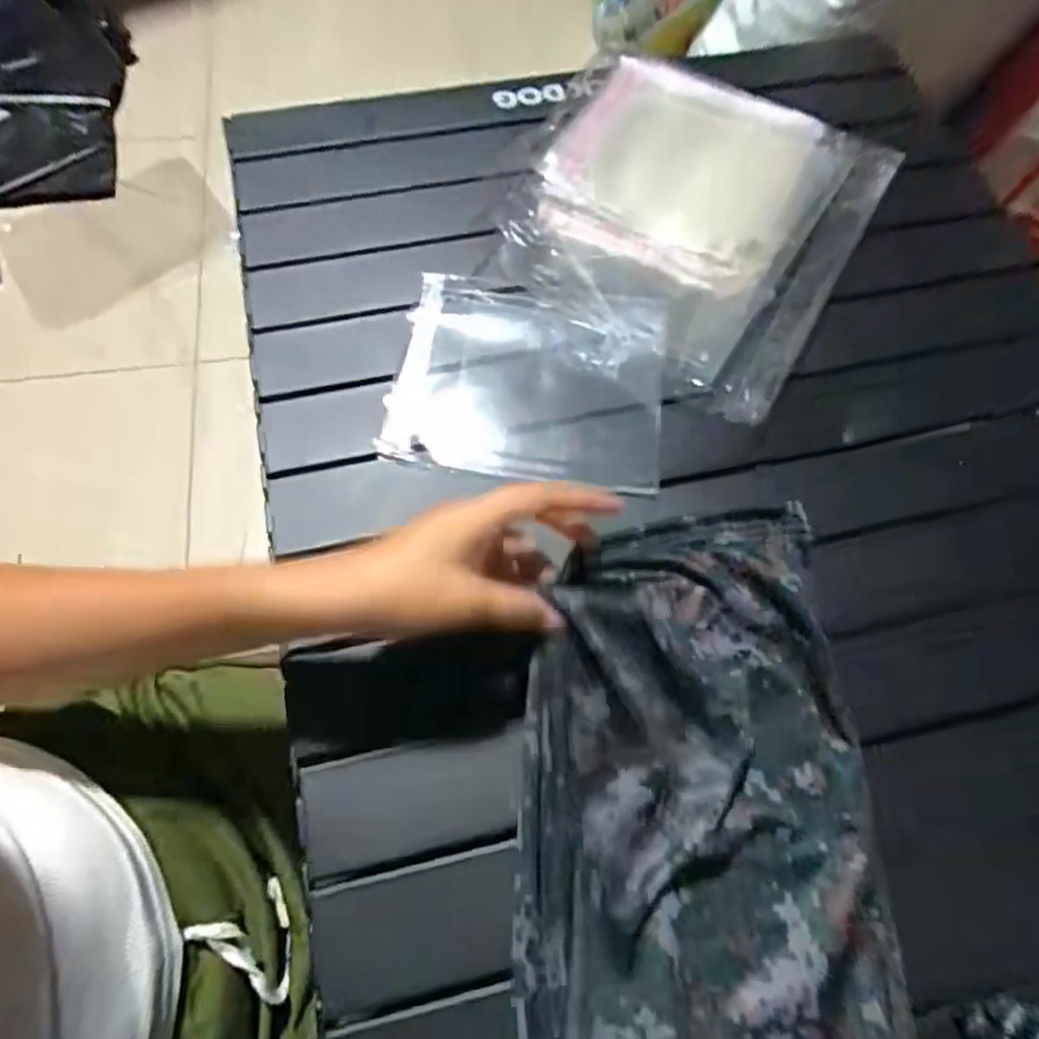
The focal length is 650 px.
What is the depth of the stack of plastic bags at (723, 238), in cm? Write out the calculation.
Edges: (537, 143), (828, 298)
Physical span ≈ 24.7 cm
Apparent span = sqrt((828 - 537)^2 + (298 - 143)^2) = 330 px
Distance from the camera = focal length * physical span / apparent span = 650 * 24.7 / 330 = 48.7 cm
